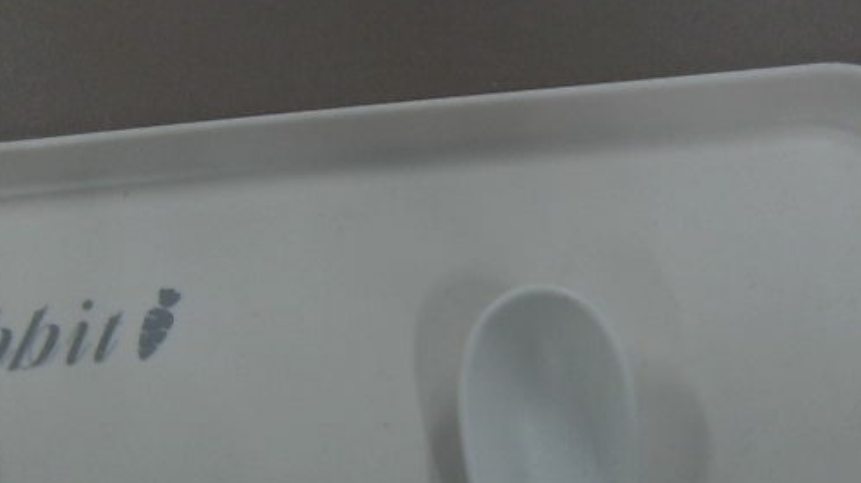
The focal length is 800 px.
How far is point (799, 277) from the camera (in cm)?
18.5
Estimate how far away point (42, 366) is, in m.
0.185
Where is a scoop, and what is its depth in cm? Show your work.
Pixel: (545, 380)
Opposite edges: (466, 464), (635, 464)
Size in pixels = 635 - 466 = 169 px
Real size ≈ 3.5 cm
Distance from the camera = focal length × real size / size in pixels = 800 × 3.5 / 169 = 16.6 cm
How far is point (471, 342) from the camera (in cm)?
17.7
